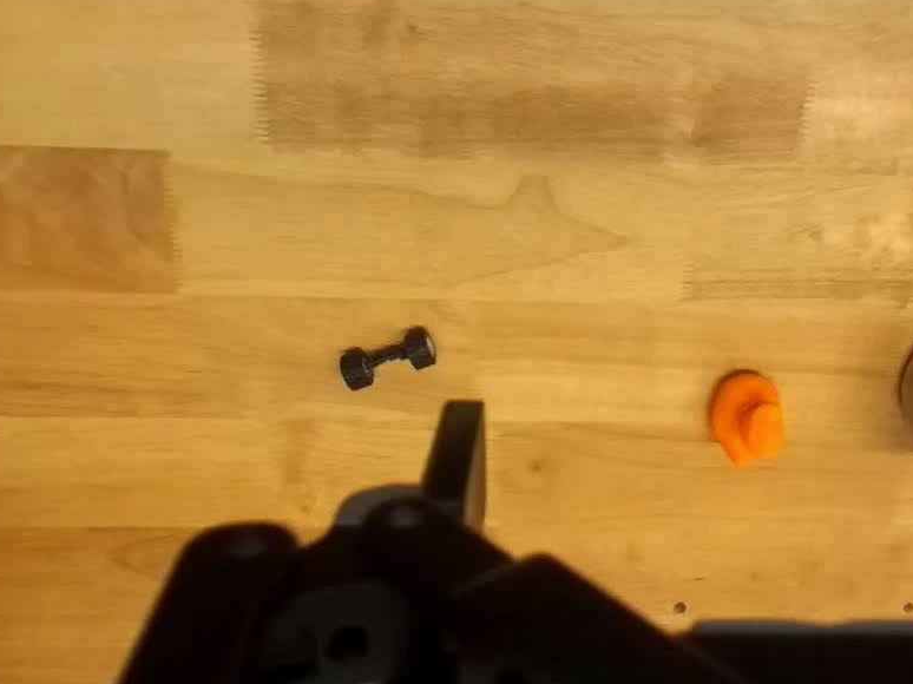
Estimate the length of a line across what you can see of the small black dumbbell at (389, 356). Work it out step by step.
True size ≈ 5.5 cm
Edges: (341, 373), (434, 342)
Size in pixels = √((434 - 341)² + (373 - 342)²) = 98 px
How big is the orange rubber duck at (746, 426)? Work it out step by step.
True size ≈ 5.4 cm
Edges: (737, 369), (752, 463)
Size in pixels = √((752 - 737)² + (463 - 369)²) = 95 px
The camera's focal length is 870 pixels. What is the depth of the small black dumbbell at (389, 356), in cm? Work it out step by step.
Depth = focal length × true size / size in pixels = 870 × 5.5 / 98 = 48.8 cm
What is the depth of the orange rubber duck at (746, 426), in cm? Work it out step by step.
Depth = focal length × true size / size in pixels = 870 × 5.4 / 95 = 49.5 cm
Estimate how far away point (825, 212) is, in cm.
46.4
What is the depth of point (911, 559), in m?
0.572
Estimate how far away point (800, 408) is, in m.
0.515
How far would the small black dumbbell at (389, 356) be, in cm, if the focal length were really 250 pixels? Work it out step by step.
Depth = focal length × true size / size in pixels = 250 × 5.5 / 98 = 14.0 cm
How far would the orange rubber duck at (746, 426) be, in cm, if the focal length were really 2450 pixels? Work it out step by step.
Depth = focal length × true size / size in pixels = 2450 × 5.4 / 95 = 139.3 cm
